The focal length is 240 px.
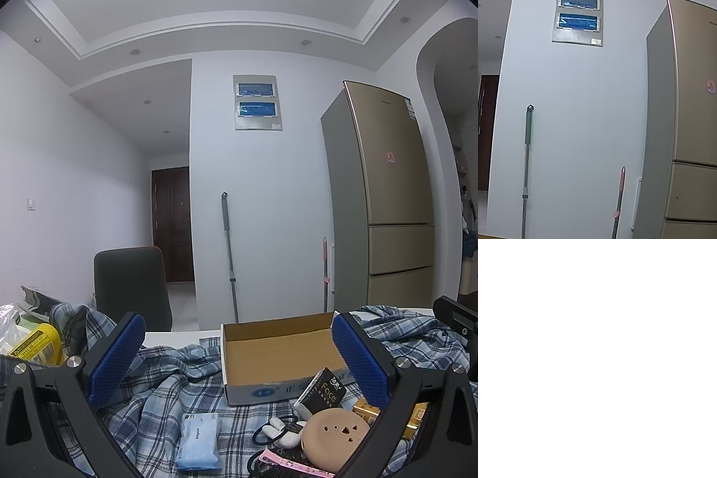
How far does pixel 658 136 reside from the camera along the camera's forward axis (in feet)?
4.036

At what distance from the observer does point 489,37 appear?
121.40 inches

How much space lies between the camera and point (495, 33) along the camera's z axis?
9.917 ft

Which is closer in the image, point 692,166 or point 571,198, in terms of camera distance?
point 692,166

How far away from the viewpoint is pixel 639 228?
1277 millimetres

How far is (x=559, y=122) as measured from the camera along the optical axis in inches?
56.68

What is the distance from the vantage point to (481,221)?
7.803 feet

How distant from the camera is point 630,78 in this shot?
1528mm

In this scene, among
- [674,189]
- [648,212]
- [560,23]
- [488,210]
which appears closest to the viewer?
[674,189]

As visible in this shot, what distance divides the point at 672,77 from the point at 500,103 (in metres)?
1.026

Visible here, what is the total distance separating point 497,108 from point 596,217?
93.4 centimetres

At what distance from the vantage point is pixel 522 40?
148.9 centimetres

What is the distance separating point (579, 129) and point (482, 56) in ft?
10.904

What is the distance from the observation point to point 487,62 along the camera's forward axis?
13.422 ft

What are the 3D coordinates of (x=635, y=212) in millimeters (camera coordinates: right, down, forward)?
(260, 567, 1419)

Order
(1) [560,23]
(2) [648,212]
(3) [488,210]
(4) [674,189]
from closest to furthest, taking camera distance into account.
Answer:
(4) [674,189]
(2) [648,212]
(3) [488,210]
(1) [560,23]

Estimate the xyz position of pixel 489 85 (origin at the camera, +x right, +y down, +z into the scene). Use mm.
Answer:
(-1947, -698, 4031)

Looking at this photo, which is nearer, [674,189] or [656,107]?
[674,189]

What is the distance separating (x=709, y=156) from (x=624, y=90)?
70.2cm

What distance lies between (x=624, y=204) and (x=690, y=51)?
0.966 m

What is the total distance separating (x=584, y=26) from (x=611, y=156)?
878 millimetres

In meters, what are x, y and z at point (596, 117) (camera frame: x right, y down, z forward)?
(-0.009, -0.012, 1.468)

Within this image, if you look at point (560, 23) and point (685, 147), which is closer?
point (685, 147)
